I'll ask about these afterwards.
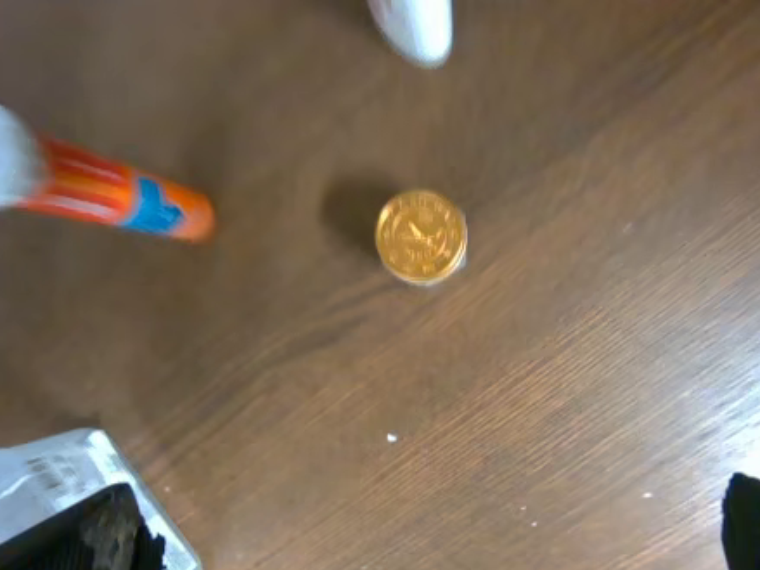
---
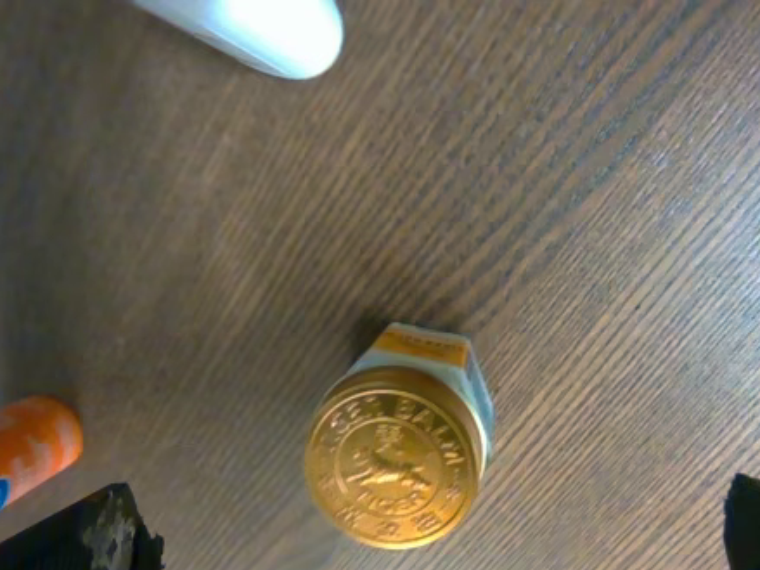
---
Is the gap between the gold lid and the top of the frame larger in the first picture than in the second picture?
no
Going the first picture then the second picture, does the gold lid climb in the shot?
no
